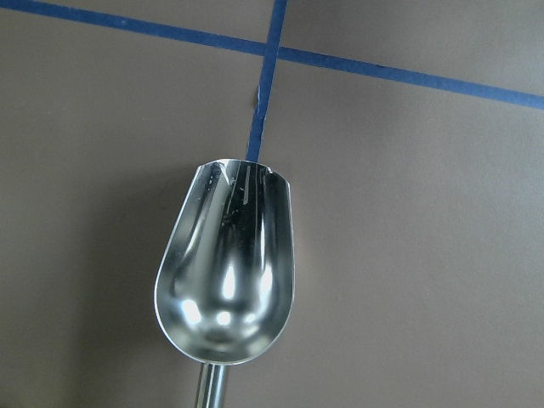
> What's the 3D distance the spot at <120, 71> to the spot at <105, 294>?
0.179 m
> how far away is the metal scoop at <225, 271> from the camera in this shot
0.290 m
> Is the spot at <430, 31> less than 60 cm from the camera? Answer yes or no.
Yes
